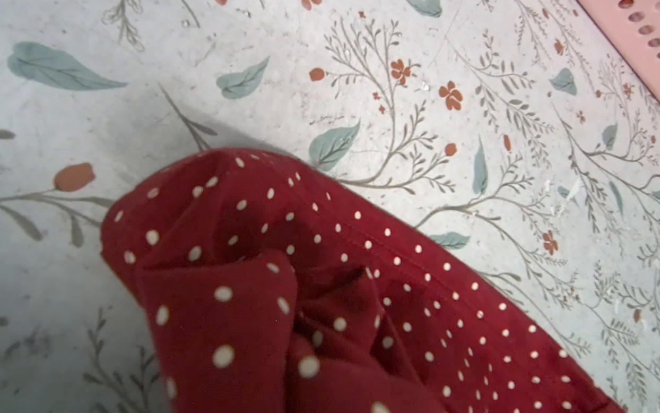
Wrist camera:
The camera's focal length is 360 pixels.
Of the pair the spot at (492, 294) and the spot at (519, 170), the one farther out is the spot at (519, 170).
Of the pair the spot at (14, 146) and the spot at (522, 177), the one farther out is the spot at (522, 177).
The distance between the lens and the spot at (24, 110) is 9.8 cm.
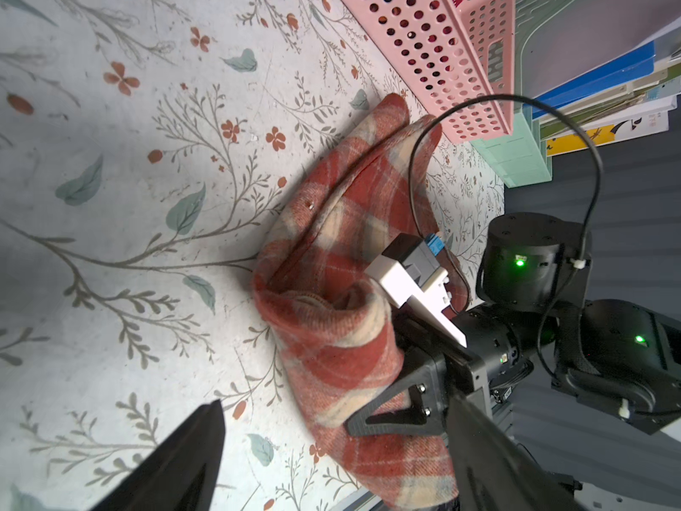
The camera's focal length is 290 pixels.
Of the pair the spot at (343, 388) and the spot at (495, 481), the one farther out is the spot at (343, 388).
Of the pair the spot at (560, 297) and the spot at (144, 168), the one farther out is the spot at (560, 297).
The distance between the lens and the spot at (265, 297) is 17.0 cm.
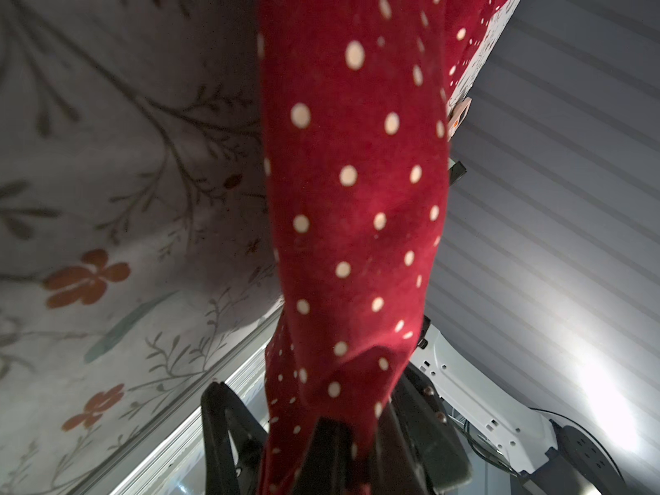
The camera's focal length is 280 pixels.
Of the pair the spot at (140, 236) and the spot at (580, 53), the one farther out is the spot at (580, 53).
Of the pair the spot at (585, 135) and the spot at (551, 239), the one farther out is the spot at (551, 239).
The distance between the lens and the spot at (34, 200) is 5.7 cm.
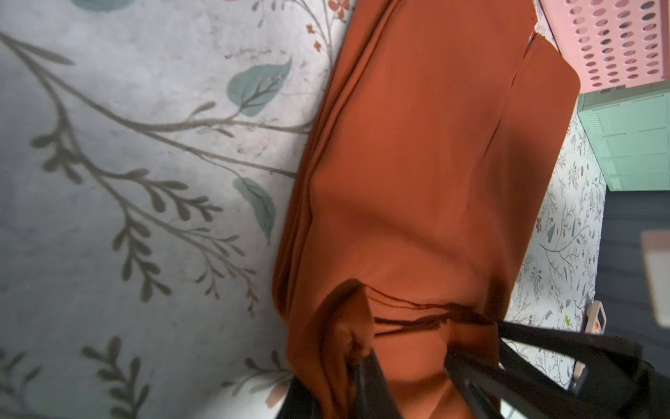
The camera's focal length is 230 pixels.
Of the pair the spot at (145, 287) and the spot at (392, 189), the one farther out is the spot at (392, 189).
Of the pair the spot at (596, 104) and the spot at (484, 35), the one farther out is the spot at (596, 104).
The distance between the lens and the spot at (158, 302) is 7.7 cm.
